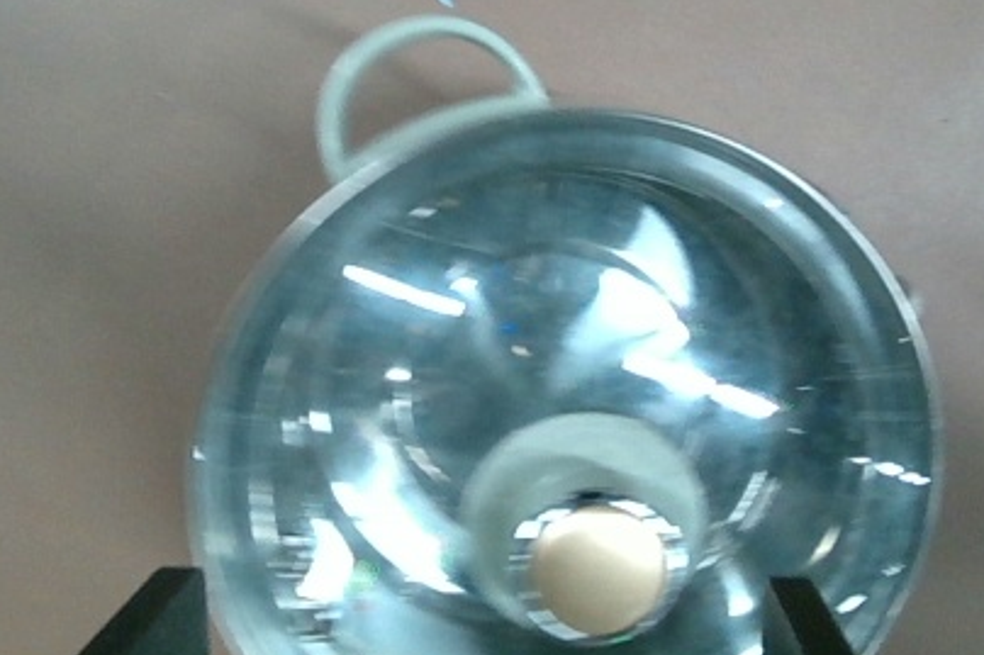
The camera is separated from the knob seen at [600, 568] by 23.6 centimeters.
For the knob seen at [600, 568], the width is 3.5 centimeters.
